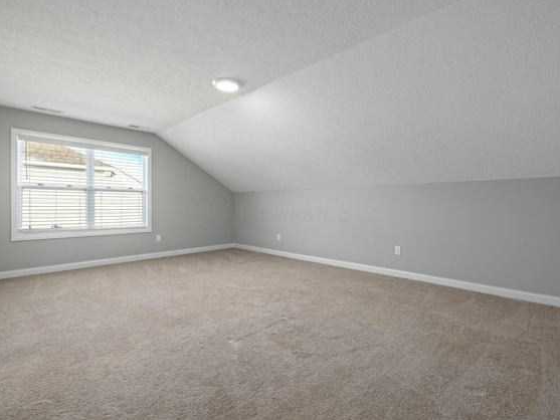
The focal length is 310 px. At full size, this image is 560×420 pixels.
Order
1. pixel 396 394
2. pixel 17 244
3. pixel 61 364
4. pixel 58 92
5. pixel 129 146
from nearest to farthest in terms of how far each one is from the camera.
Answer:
1. pixel 396 394
2. pixel 61 364
3. pixel 58 92
4. pixel 17 244
5. pixel 129 146

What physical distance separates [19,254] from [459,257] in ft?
19.0

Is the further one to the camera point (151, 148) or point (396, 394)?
point (151, 148)

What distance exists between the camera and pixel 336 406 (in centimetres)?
157

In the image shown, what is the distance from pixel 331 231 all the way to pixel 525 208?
2.59 meters

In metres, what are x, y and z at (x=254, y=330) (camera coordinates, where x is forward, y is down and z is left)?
(2.53, 0.99, 0.20)

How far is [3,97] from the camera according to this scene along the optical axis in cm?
384

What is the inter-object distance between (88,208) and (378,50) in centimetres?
479

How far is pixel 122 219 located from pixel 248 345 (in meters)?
4.06

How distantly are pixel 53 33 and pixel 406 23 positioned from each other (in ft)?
8.56

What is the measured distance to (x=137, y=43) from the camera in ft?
8.18

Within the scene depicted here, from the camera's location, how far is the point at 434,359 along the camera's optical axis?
6.62 ft

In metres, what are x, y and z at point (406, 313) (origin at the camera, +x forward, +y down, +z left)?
(2.84, 0.97, -1.19)

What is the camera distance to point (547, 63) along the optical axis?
203cm

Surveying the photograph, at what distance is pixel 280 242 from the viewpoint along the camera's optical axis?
5959 mm

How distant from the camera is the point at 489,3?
1.82m

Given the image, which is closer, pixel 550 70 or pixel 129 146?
pixel 550 70

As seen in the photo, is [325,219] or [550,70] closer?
[550,70]

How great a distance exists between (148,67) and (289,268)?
3243 millimetres

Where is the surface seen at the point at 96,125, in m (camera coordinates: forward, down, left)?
(4.96, -1.35, 2.91)

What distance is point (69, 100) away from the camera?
3.89 meters

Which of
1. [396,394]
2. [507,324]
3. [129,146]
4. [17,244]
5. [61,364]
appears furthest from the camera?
[129,146]

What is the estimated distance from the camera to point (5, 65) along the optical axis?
2.95 m
